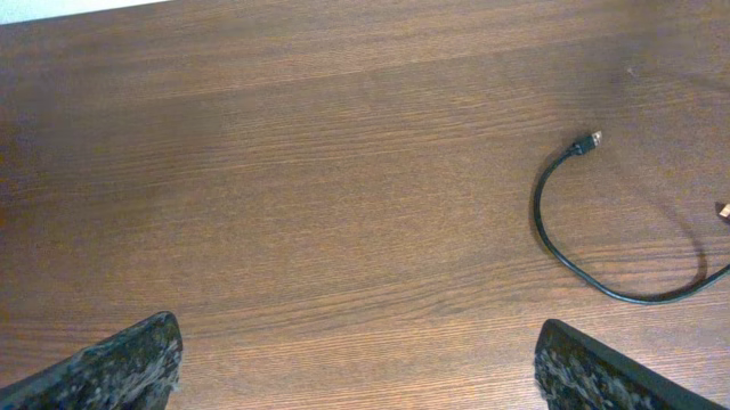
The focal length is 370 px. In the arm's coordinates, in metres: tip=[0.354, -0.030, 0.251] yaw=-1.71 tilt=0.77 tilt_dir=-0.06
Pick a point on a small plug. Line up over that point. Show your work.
Small plug: at (584, 146)
Spot straight below the gripper: (384, 328)
Gap right in the image: about 0.205 m
Gap up in the image: about 0.178 m
Image right, in the arm's axes = (cos(yaw), sin(yaw)) = (cos(-1.71), sin(-1.71)) = (-0.139, -0.990)
Image up, in the arm's axes = (-sin(yaw), cos(yaw)) = (0.990, -0.139)
Move = gap right * image right + gap up * image up = 0.205 * (-0.139, -0.990) + 0.178 * (0.990, -0.139) = (0.148, -0.228) m
Goal = tip + move = (0.354, -0.030) + (0.148, -0.228) = (0.502, -0.258) m
Distance to move = sqrt(0.148^2 + (-0.228)^2) = 0.272 m
Already lined up (within 0.02 m)? 0.272 >= 0.02, so no
